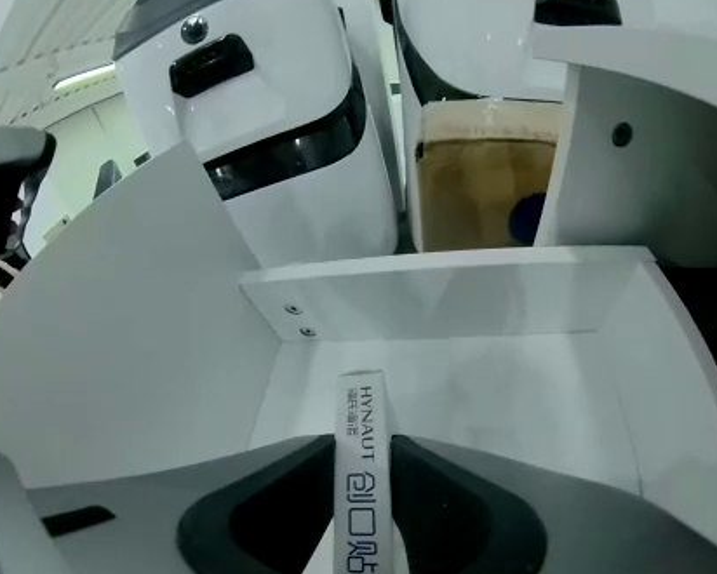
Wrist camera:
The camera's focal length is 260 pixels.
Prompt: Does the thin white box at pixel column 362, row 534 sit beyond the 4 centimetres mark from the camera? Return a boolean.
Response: true

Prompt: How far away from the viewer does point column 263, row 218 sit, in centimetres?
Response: Depth: 58.4 centimetres.

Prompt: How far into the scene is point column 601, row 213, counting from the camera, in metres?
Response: 0.124 metres or so.

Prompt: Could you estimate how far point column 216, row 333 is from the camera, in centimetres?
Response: Around 17.6 centimetres.

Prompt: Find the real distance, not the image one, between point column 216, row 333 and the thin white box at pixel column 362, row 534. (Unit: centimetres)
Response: Close to 15.8 centimetres.

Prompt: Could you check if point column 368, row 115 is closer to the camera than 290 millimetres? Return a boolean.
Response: false

